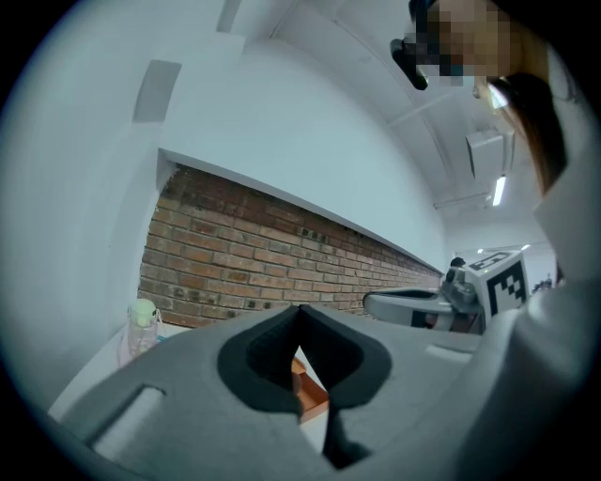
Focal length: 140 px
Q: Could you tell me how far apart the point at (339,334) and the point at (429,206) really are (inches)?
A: 141.5
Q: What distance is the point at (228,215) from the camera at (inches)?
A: 23.5
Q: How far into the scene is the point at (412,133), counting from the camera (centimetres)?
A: 159.3
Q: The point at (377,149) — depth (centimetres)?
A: 114.0
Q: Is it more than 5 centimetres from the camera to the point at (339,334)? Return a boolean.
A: true
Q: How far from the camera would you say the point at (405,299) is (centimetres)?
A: 13.3
